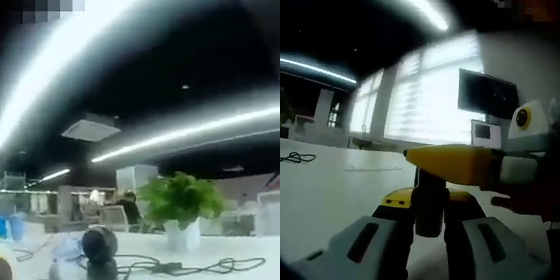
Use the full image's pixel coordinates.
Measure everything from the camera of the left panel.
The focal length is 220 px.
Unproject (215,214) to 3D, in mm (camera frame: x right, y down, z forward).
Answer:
(291, 281, 780)

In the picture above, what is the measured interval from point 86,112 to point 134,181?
1940 mm

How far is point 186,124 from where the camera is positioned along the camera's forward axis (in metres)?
4.23

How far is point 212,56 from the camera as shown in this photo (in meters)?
2.61

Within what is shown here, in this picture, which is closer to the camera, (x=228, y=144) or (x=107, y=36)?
(x=107, y=36)

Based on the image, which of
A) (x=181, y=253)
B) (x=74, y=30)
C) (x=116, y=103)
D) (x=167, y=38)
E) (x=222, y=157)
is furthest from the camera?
(x=222, y=157)

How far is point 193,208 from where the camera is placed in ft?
2.53

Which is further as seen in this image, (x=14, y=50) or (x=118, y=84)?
(x=118, y=84)

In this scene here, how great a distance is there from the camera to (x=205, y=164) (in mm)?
5339

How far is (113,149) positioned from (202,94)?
8.190 ft

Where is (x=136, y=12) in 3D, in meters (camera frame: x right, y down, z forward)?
(-0.070, -1.340, 2.027)

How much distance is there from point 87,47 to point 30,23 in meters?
0.77

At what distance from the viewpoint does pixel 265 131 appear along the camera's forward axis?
433.7 centimetres

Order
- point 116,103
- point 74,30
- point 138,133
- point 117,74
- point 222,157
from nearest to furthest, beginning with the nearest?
point 74,30 < point 117,74 < point 116,103 < point 138,133 < point 222,157

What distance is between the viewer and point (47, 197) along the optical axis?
497.9cm

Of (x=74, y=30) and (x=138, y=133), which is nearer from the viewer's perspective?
(x=74, y=30)

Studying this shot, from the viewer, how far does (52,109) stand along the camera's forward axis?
3.57m

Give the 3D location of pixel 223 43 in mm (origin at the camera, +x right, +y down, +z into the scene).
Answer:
(950, -1224, 2360)

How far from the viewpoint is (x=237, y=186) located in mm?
4883

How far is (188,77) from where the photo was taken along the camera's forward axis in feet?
9.94

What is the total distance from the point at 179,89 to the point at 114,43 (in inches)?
51.22

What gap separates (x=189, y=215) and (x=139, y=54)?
2302mm

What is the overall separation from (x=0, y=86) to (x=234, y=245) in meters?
3.43
